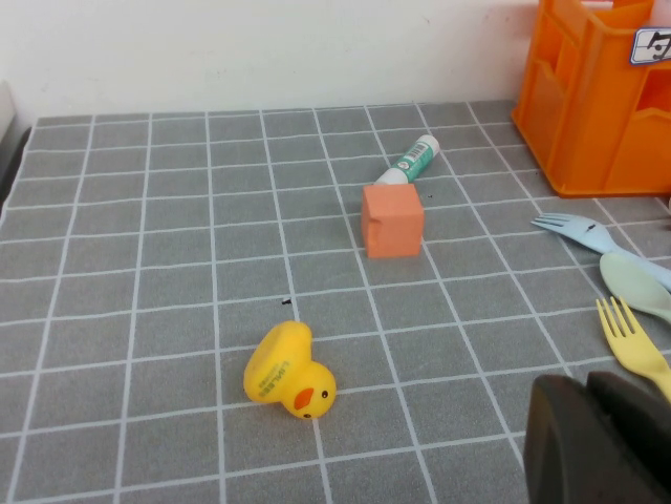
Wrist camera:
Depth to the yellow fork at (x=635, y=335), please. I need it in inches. approximately 15 inches
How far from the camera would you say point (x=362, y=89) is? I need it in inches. approximately 24 inches
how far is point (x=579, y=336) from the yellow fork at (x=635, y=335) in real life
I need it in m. approximately 0.03 metres
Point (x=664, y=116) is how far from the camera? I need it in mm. approximately 462 millimetres
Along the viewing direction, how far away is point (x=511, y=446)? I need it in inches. approximately 13 inches
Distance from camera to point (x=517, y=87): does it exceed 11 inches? yes
